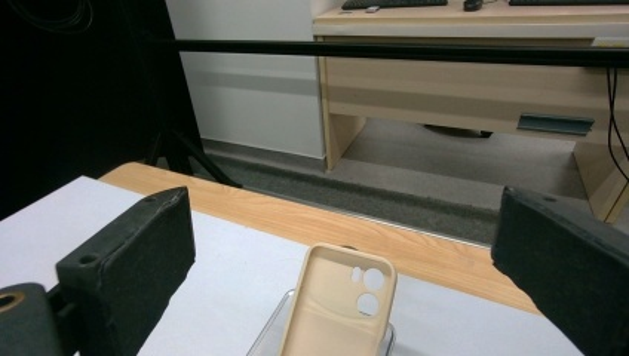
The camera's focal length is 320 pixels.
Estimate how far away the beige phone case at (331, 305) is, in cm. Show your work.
Real size: about 8.1 cm
Opposite edges: (294, 296), (388, 320)
Size in the image = sqrt((388 - 294)^2 + (320 - 296)^2) = 97 px
Distance from the camera = focal length * real size / size in the image = 320 * 8.1 / 97 = 26.7 cm
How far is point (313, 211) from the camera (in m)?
0.523
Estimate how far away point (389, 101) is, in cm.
137.6
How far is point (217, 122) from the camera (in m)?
1.873
